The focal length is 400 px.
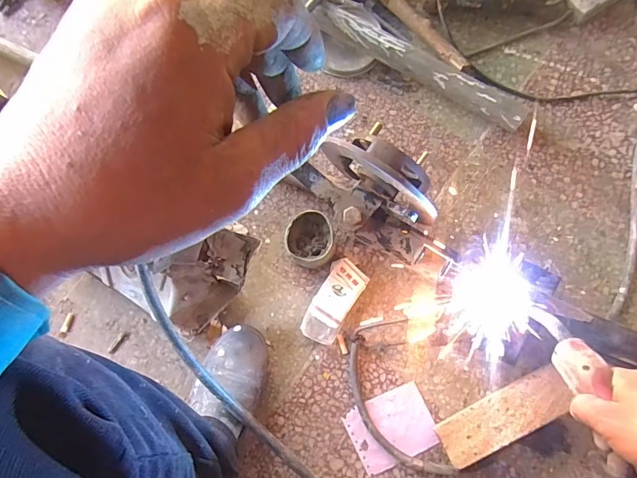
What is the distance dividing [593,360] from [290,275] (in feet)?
1.426

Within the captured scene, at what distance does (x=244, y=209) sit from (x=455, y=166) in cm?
64.7

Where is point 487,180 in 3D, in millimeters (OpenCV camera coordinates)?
(300, -104, 713)

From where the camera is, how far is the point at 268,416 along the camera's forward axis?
2.063ft

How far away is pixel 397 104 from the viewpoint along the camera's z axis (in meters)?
0.760

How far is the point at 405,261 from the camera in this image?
0.580 m

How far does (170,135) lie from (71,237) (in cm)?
4.7

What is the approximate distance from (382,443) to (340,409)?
79 millimetres

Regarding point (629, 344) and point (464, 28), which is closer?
point (629, 344)

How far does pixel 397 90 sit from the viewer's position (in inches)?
30.20

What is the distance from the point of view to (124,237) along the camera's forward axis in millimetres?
135

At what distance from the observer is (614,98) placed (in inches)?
29.34

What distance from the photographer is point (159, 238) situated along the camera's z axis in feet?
0.464

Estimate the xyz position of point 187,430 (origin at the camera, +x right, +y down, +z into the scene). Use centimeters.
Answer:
(-14.5, 21.1, 43.3)

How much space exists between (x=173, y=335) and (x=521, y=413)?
1.663ft

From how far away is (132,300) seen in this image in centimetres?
67.0

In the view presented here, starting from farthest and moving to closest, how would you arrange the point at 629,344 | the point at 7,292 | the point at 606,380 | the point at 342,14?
1. the point at 342,14
2. the point at 629,344
3. the point at 606,380
4. the point at 7,292

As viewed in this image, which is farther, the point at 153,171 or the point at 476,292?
the point at 476,292

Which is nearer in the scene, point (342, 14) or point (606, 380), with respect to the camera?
point (606, 380)

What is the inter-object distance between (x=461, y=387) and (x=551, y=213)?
13.27 inches

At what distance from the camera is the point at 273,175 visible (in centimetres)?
15.6

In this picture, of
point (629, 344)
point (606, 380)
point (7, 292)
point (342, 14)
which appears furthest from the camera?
point (342, 14)

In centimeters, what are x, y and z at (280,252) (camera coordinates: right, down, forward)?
(-6.8, 2.4, 69.2)
